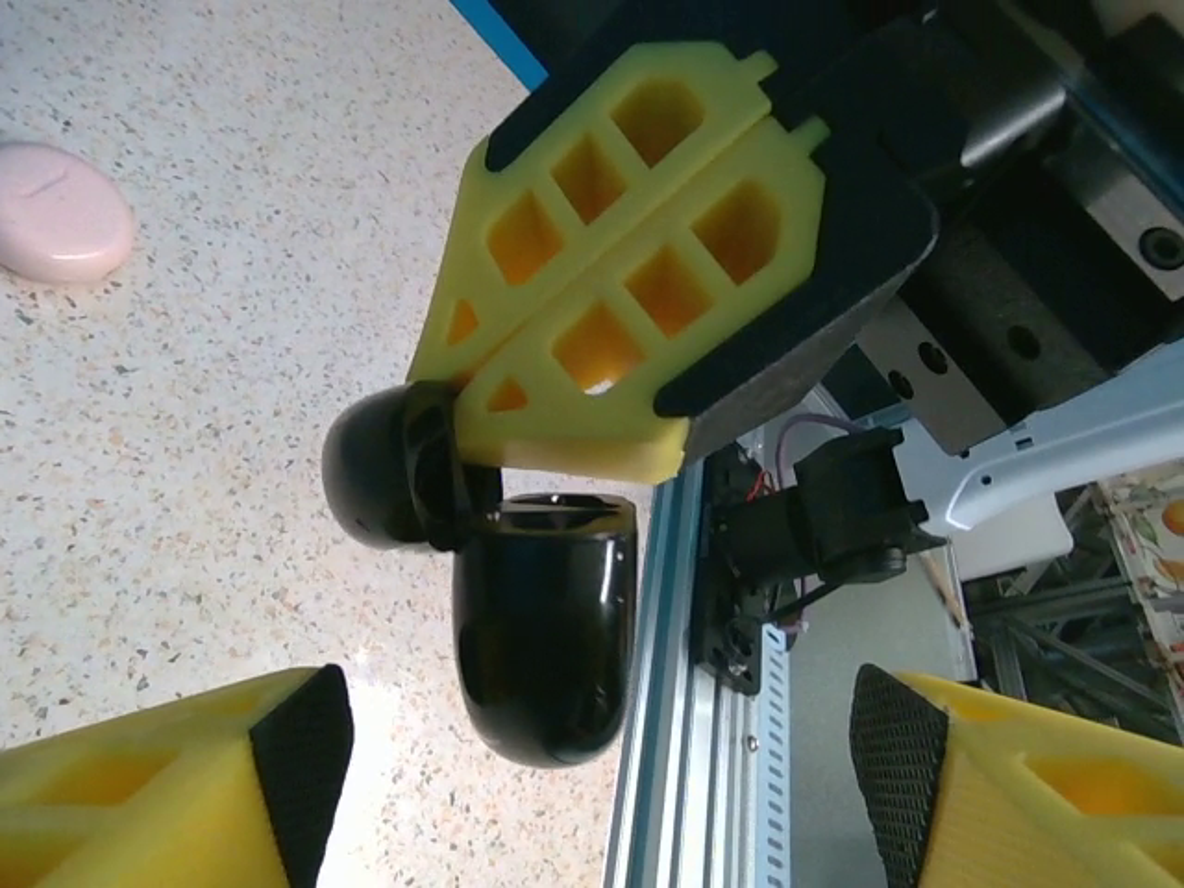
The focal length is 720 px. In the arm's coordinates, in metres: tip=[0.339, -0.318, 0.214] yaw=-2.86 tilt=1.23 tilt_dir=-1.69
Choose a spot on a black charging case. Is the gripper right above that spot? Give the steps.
Black charging case: at (541, 631)
Going straight down, the gripper lands at: (98, 812)
Gap right in the picture ≈ -0.020 m, after correcting for the viewing angle (in raw pixels, the point is right of the landing spot)
Gap up in the picture ≈ 0.003 m
Picture right, in the arm's axes = (cos(yaw), sin(yaw)) = (cos(-2.86), sin(-2.86)) = (-0.961, -0.278)
Picture up, in the arm's axes = (-sin(yaw), cos(yaw)) = (0.278, -0.961)
Move = gap right × picture right + gap up × picture up = -0.020 × (-0.961, -0.278) + 0.003 × (0.278, -0.961) = (0.020, 0.003) m
New position = tip + move = (0.339, -0.318) + (0.020, 0.003) = (0.359, -0.315) m
Length of the move = √(0.020² + 0.003²) = 0.02022 m
Lined up (within 0.02 m)? 0.02022 ≥ 0.02, so no
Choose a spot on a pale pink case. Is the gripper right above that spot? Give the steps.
Pale pink case: at (60, 208)
Going straight down, the gripper lands at: (98, 812)
Gap right in the picture ≈ -0.081 m
Gap up in the picture ≈ 0.174 m
Picture right, in the arm's axes = (cos(yaw), sin(yaw)) = (cos(-2.86), sin(-2.86)) = (-0.961, -0.278)
Picture up, in the arm's axes = (-sin(yaw), cos(yaw)) = (0.278, -0.961)
Move = gap right × picture right + gap up × picture up = -0.081 × (-0.961, -0.278) + 0.174 × (0.278, -0.961) = (0.126, -0.145) m
New position = tip + move = (0.339, -0.318) + (0.126, -0.145) = (0.465, -0.463) m
Length of the move = √(0.126² + (-0.145)²) = 0.192 m
Lined up (within 0.02 m)? 0.192 ≥ 0.02, so no
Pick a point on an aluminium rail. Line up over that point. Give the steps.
Aluminium rail: at (689, 703)
Going straight down, the gripper lands at: (98, 812)
Gap right in the picture ≈ 0.297 m
Gap up in the picture ≈ 0.083 m
Picture right, in the arm's axes = (cos(yaw), sin(yaw)) = (cos(-2.86), sin(-2.86)) = (-0.961, -0.278)
Picture up, in the arm's axes = (-sin(yaw), cos(yaw)) = (0.278, -0.961)
Move = gap right × picture right + gap up × picture up = 0.297 × (-0.961, -0.278) + 0.083 × (0.278, -0.961) = (-0.262, -0.162) m
New position = tip + move = (0.339, -0.318) + (-0.262, -0.162) = (0.077, -0.480) m
Length of the move = √((-0.262)² + (-0.162)²) = 0.308 m
Lined up before the move (within 0.02 m)? 0.308 ≥ 0.02, so no
